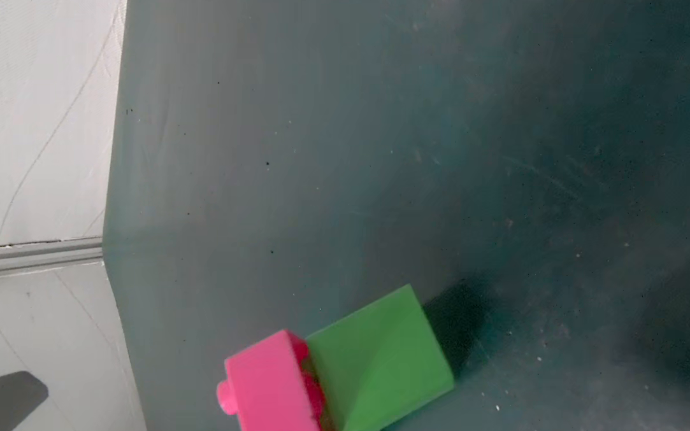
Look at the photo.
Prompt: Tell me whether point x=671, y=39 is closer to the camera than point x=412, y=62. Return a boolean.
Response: true

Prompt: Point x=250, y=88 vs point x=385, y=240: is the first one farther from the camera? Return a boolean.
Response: true

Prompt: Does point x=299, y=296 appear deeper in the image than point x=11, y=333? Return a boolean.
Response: false

